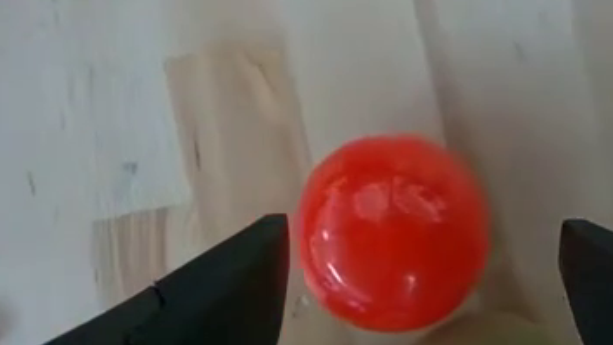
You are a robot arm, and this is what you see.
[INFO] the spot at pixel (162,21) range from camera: 7.6 in.
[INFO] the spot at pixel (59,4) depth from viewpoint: 7.9 in.
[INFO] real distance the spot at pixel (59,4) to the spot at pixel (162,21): 1.5 in.
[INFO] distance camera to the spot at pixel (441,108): 6.8 in.
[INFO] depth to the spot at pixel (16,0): 8.1 in.
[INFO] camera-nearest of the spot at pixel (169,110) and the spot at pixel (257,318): The spot at pixel (257,318).
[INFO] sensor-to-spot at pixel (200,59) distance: 7.5 in.
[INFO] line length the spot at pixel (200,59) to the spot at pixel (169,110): 0.8 in.
